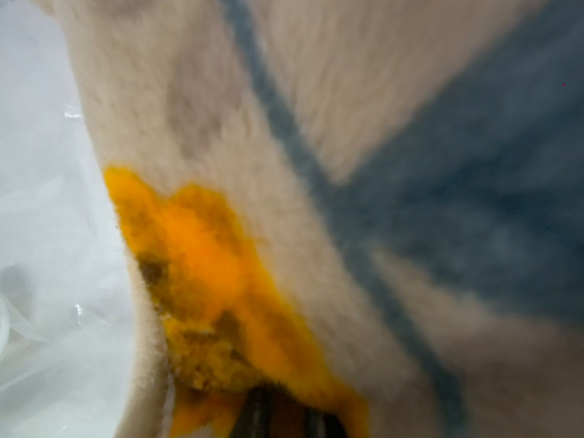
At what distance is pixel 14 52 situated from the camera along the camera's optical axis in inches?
11.16

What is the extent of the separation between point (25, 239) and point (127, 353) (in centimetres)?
13.3

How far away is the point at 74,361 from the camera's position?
20.8 centimetres

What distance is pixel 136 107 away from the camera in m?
0.066

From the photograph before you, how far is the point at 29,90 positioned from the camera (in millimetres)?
267

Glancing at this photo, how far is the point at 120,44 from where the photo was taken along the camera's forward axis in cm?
6.4

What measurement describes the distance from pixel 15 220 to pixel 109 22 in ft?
0.879

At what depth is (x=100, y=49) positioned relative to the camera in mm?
66

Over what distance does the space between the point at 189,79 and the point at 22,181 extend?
0.284 meters

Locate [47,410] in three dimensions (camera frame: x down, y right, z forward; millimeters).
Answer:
(127, -175, 208)

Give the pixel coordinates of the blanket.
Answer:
(361, 93)

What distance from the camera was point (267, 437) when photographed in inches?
2.83

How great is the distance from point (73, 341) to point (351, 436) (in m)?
0.226

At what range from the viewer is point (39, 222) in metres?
0.238

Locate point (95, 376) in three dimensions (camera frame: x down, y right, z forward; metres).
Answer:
(0.101, -0.136, 0.202)
